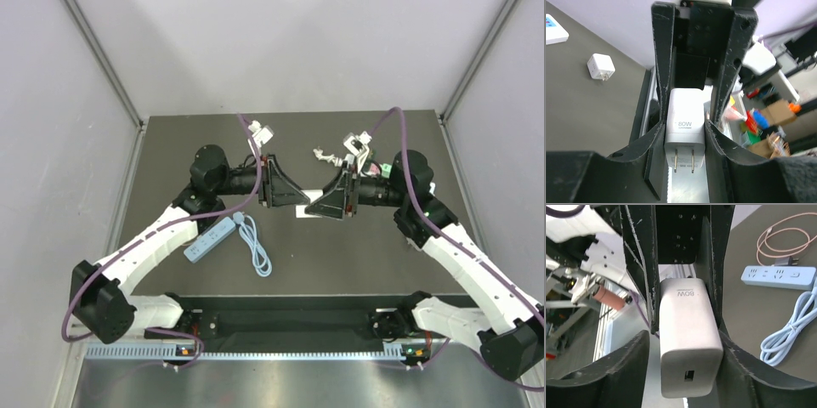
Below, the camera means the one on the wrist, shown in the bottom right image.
Q1. Should the TCP slide left or right to align with the strip near 778,277?
A1. right

Q2. How close are the fingertips to the plug near 689,346, distance-wise, in centimetres?
A2. 5

